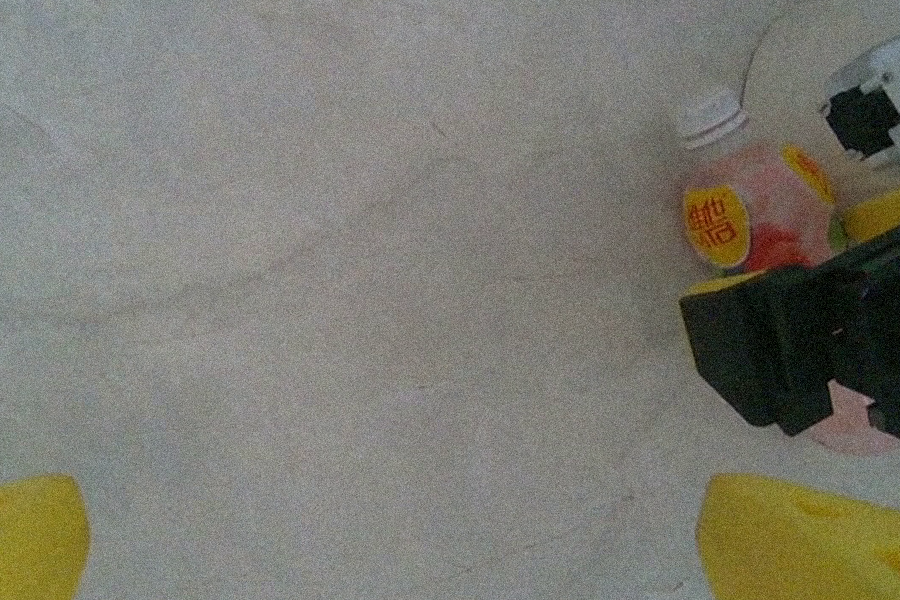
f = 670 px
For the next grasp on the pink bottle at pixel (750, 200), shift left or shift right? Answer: right
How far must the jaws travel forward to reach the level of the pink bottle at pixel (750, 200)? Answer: 22cm
